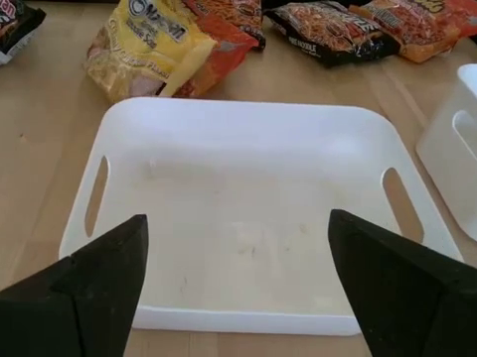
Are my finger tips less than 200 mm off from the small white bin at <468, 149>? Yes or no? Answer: no
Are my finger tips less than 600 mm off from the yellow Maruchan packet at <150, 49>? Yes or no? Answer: yes
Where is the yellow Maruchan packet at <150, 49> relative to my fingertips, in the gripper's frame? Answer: left: 62 mm, up: 61 mm, forward: 238 mm
